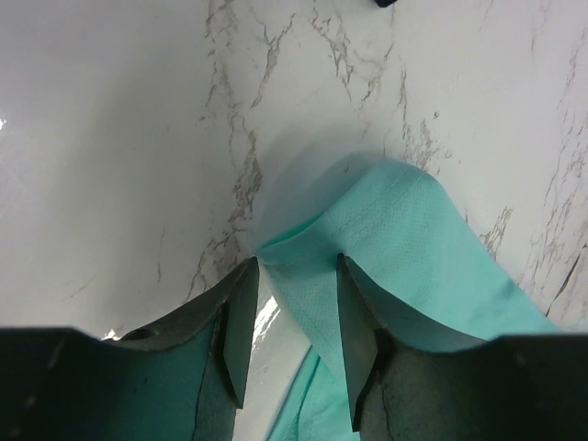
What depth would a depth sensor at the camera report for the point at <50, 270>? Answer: 4.5 in
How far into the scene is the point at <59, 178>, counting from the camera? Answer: 4.3 in
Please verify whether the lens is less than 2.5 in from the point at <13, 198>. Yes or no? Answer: No
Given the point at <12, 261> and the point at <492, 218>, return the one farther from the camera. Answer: The point at <492, 218>
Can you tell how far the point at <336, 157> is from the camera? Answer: 6.3 in
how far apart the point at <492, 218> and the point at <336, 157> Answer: 5.6 in
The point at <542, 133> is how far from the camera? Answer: 9.7 in
